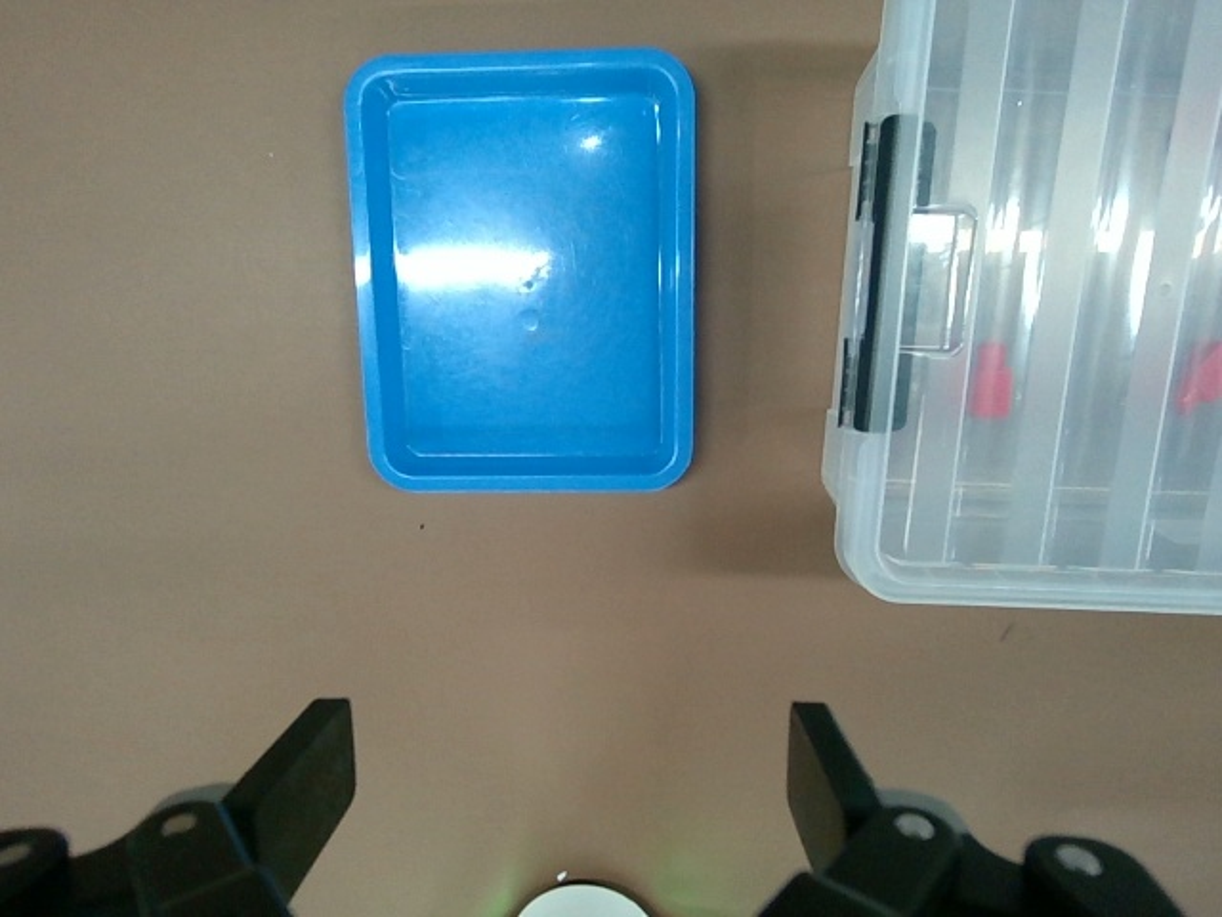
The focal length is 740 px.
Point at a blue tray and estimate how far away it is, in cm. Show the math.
Location: (527, 474)
Endpoints: (520, 54), (520, 490)
Span in pixels = 490 - 54 = 436 px
Physical span ≈ 33.0 cm
Depth = focal length · physical span / span in pixels = 740 · 33.0 / 436 = 56.0 cm
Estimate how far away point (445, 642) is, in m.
0.666
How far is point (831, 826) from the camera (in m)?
0.119
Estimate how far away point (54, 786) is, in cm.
70.6
